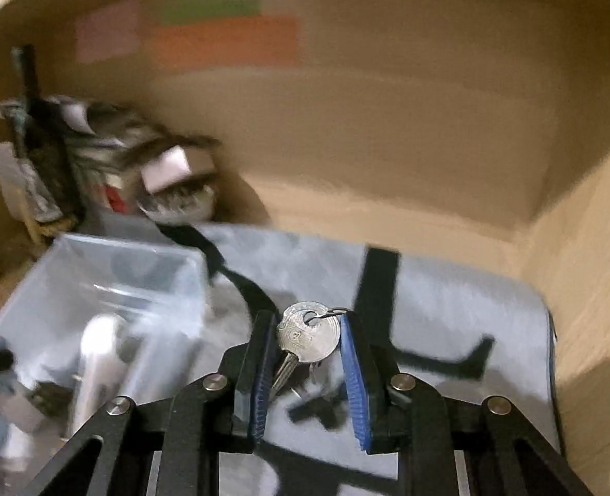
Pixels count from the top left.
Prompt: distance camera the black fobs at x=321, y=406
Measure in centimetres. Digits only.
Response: 22.5

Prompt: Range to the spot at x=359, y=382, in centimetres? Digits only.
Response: 8.2

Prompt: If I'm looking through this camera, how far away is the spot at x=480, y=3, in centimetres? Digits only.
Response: 22.1

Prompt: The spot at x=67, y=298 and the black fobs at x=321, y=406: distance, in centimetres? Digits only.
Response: 27.0

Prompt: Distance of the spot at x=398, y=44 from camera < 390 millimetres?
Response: yes

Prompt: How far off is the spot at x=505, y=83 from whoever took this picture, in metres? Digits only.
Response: 0.264

